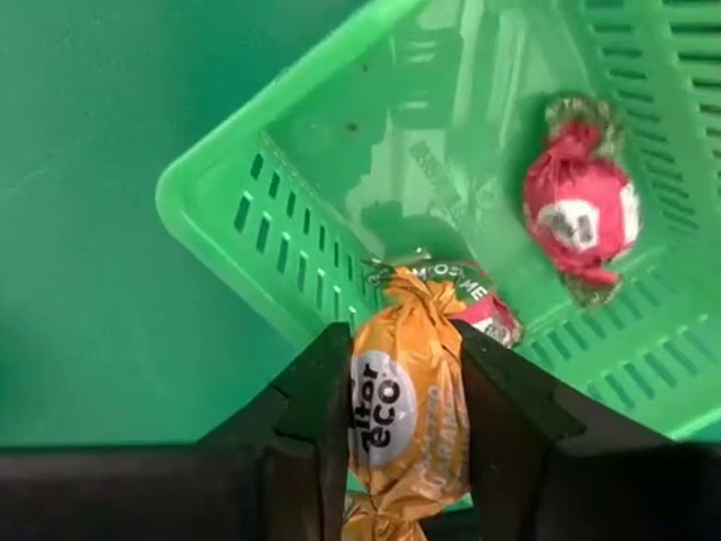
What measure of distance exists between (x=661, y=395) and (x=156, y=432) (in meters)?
0.17

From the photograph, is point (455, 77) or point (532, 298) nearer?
point (455, 77)

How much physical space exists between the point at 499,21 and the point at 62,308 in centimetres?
15.4

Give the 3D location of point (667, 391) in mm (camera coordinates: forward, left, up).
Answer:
(150, -92, -36)

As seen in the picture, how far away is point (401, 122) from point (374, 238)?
37 millimetres

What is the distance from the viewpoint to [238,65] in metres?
0.13

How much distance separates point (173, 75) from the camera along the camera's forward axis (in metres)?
0.12

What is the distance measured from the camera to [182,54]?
124 millimetres

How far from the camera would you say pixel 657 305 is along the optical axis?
6.43 inches

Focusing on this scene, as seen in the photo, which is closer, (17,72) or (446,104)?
(17,72)

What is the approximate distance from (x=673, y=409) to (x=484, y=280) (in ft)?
0.22

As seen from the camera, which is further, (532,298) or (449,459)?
(532,298)

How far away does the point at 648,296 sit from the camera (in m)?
0.17

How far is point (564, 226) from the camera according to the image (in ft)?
0.48

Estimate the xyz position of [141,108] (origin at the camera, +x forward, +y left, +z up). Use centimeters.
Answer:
(12.7, 5.8, 4.3)

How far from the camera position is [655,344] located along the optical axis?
0.518 feet

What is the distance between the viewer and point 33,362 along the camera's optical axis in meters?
0.15

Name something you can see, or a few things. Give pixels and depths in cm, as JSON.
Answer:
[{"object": "green basket", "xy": [316, 271], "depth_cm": 12.6}, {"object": "orange candy", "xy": [395, 406], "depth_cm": 8.4}, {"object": "red candy", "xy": [574, 211], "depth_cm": 14.5}]
